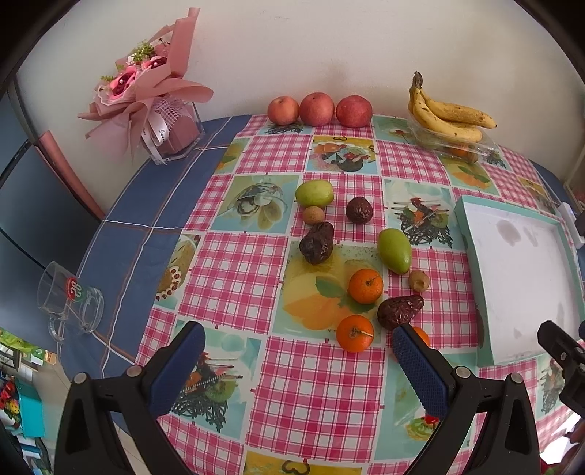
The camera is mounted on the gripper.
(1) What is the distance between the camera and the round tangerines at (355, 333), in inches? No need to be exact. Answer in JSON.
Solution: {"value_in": 7}
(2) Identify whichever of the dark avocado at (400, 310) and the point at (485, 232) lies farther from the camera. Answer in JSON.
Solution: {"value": "point at (485, 232)"}
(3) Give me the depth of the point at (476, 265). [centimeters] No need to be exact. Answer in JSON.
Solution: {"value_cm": 21}
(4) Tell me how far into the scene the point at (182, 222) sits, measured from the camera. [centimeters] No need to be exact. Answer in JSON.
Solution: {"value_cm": 33}
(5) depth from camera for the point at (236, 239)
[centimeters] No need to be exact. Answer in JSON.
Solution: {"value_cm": 30}
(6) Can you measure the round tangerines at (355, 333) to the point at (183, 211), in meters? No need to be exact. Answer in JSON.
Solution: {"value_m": 0.32}
